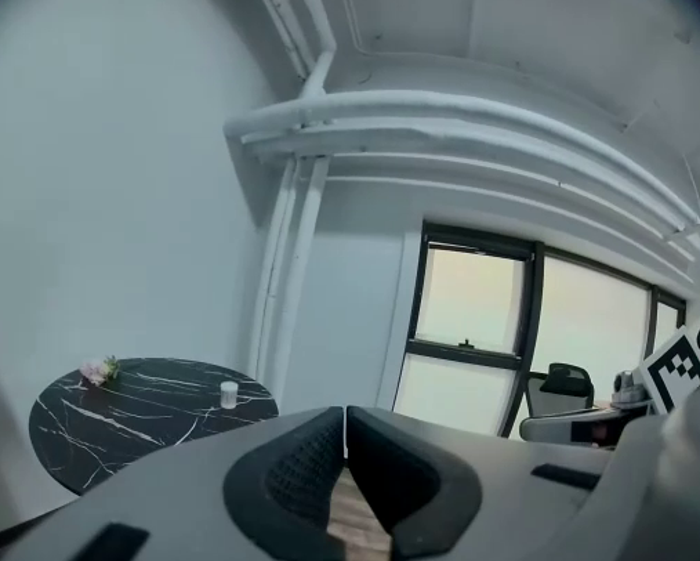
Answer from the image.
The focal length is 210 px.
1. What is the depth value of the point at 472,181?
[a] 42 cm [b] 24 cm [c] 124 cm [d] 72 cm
c
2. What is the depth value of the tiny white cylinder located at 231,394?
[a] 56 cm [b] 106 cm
a
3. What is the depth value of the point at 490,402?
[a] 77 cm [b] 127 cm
b
